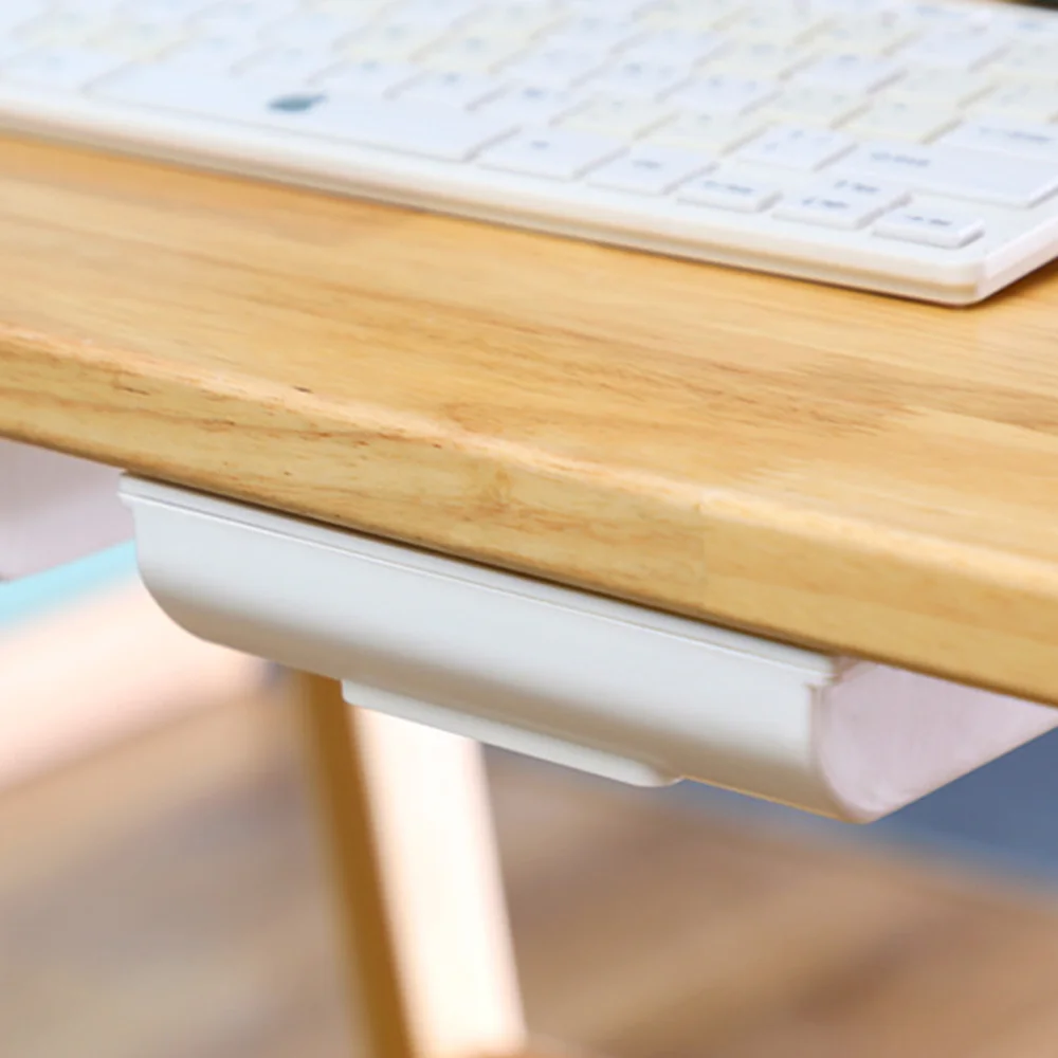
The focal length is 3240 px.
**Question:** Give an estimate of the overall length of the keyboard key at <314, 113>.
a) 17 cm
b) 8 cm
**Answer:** b

